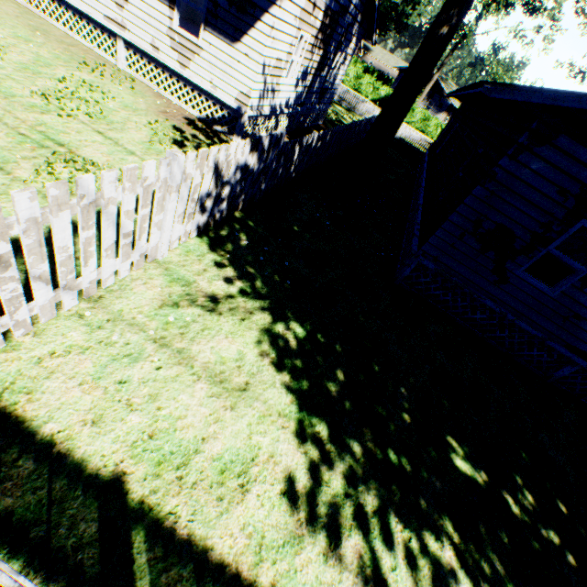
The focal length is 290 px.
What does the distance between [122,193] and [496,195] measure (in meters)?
7.18

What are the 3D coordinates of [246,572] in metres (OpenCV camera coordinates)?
(-0.48, 2.82, 2.96)

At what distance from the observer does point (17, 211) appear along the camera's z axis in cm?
259

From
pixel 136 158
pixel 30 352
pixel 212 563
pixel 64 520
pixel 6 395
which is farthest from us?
pixel 136 158

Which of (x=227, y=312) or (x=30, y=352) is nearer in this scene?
(x=30, y=352)

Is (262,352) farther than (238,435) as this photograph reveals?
Yes

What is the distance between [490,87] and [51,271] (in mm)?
7743

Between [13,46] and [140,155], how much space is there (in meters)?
5.63

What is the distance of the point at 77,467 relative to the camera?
2969 mm

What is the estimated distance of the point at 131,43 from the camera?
998cm

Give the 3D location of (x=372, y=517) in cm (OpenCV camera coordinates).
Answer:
(103, 292, 383)

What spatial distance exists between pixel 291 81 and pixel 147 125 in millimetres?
5962

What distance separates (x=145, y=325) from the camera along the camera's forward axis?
431 cm

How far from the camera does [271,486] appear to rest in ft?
11.8

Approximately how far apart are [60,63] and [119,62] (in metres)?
2.17

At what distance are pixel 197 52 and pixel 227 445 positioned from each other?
11278 mm

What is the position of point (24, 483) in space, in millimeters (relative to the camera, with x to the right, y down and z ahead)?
(-2512, 1776, 2738)

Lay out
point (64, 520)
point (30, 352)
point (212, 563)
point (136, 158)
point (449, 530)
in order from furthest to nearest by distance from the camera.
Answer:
point (136, 158) → point (449, 530) → point (30, 352) → point (212, 563) → point (64, 520)

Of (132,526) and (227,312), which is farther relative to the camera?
(227,312)

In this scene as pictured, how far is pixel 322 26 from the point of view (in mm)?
10844

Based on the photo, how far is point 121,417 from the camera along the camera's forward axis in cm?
341

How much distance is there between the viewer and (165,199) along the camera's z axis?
4375mm

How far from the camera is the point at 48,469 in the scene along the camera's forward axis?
2.87 meters
